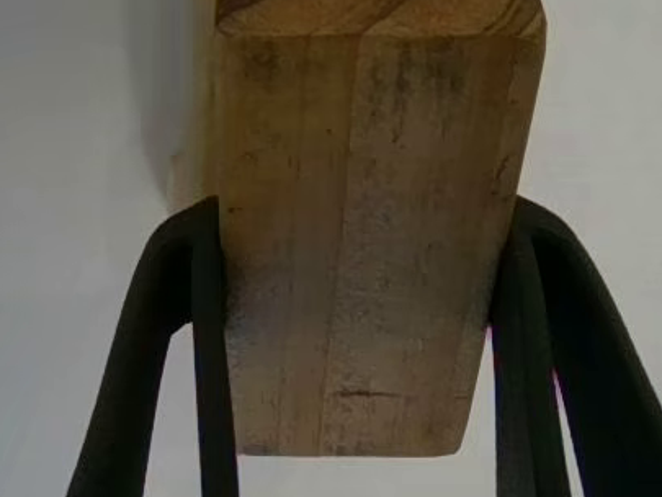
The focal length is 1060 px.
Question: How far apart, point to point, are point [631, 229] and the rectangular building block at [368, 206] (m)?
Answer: 0.104

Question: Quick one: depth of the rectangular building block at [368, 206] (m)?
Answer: 0.114

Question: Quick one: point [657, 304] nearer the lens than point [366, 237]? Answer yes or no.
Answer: no

